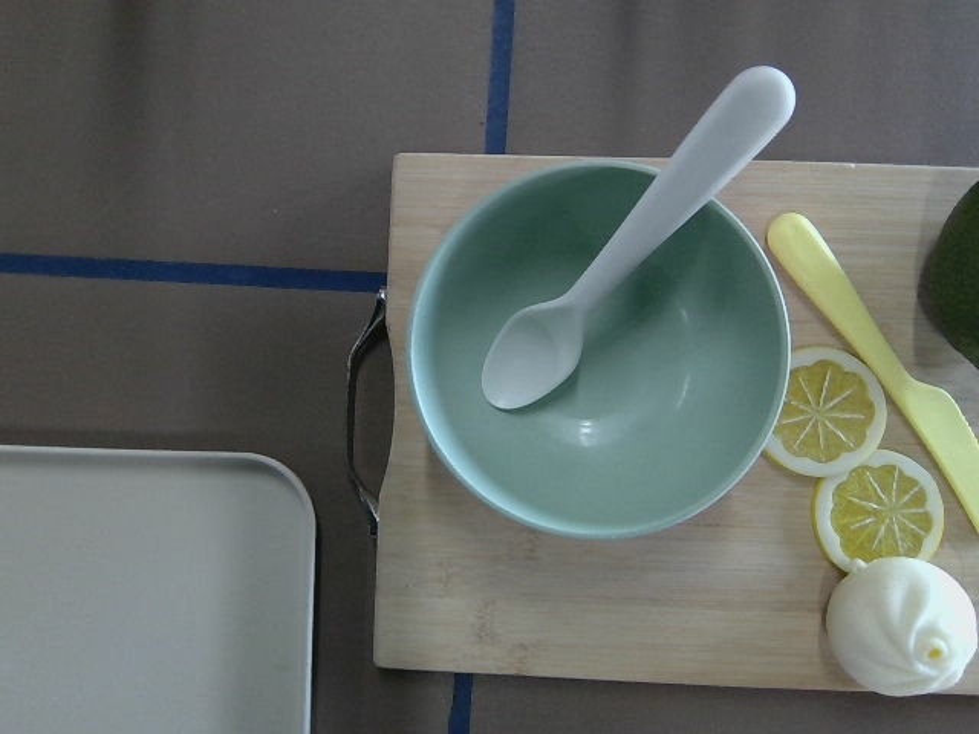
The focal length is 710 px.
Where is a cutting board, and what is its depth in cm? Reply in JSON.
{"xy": [715, 600], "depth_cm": 32.2}
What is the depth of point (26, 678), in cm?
34.7
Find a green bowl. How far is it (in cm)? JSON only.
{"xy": [664, 416], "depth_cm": 29.2}
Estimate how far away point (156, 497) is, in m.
0.346
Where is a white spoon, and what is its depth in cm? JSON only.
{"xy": [536, 352], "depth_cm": 29.1}
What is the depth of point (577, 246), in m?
0.294
